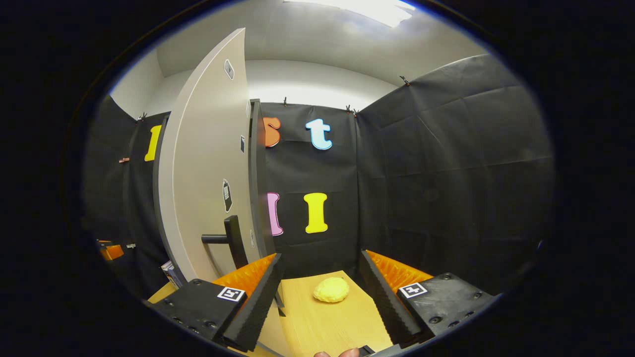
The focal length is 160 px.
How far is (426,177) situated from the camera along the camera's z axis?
24.61 inches

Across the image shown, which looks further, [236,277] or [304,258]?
[304,258]

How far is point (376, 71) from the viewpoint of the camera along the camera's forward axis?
1.548 m

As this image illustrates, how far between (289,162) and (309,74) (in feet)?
3.539

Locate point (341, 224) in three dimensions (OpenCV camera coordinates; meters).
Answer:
(0.157, 0.329, 1.050)

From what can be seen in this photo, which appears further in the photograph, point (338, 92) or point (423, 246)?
point (338, 92)

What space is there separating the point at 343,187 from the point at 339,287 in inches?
28.22

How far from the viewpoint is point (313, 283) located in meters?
0.694

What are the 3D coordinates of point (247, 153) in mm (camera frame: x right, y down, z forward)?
(-183, -83, 380)

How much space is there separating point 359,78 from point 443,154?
5.225ft

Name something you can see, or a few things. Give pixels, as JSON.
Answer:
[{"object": "door", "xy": [209, 163]}, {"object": "table", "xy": [317, 322]}]

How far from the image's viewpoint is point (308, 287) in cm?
65.3

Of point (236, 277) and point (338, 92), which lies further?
point (338, 92)

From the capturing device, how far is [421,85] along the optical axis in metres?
0.558

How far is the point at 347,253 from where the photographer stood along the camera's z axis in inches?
41.20

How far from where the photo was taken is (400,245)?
732mm

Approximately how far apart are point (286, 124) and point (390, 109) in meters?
0.679

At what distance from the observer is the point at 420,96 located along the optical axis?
58.6 cm
